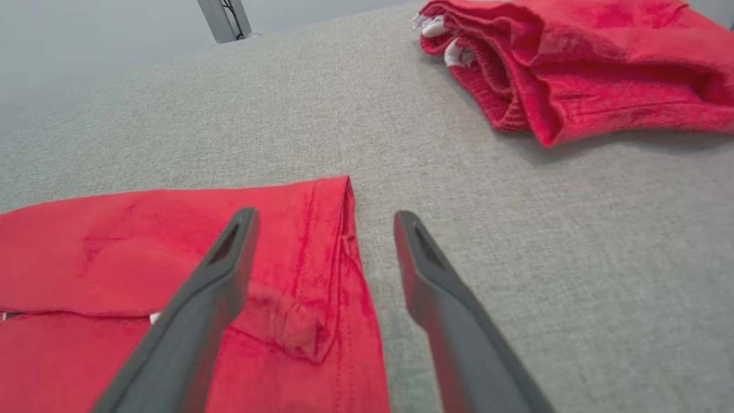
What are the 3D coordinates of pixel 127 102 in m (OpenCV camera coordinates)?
(-0.211, -0.092, 0.284)

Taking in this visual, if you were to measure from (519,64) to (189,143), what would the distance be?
206 mm

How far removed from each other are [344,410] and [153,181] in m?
0.179

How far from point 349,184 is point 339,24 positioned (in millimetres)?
237

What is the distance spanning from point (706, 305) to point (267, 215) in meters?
0.183

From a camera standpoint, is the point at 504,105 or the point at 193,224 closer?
the point at 193,224

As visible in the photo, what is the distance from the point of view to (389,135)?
0.213m

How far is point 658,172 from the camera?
18.0 centimetres

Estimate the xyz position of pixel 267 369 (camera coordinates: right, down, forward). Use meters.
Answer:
(-0.037, 0.060, 0.127)

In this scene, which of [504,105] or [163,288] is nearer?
[163,288]

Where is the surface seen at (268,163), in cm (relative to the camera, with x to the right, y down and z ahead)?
(-6.0, -2.6, 20.7)

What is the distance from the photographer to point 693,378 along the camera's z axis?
128 mm

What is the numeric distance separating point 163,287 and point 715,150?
27.7cm

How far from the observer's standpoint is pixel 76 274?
0.512 ft

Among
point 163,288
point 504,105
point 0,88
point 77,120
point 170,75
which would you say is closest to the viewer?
point 163,288

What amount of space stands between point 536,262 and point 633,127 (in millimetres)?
105

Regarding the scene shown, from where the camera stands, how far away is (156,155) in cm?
22.6

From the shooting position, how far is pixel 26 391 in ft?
0.446

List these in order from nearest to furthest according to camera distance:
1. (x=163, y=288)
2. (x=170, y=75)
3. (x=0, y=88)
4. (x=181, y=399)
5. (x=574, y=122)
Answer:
1. (x=181, y=399)
2. (x=163, y=288)
3. (x=574, y=122)
4. (x=170, y=75)
5. (x=0, y=88)

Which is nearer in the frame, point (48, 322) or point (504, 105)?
point (48, 322)

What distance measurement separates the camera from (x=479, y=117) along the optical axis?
214mm

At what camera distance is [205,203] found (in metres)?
0.175

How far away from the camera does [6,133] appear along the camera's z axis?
28.7 cm
